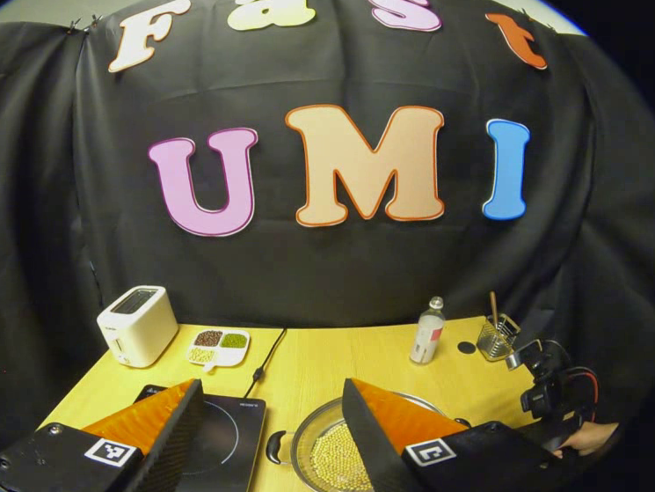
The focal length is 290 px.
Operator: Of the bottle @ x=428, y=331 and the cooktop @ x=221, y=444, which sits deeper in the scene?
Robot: bottle
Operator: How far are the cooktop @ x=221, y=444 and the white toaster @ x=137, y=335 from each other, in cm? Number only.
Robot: 36
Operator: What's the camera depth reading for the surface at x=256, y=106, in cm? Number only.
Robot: 54
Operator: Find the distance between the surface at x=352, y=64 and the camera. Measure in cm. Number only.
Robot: 51
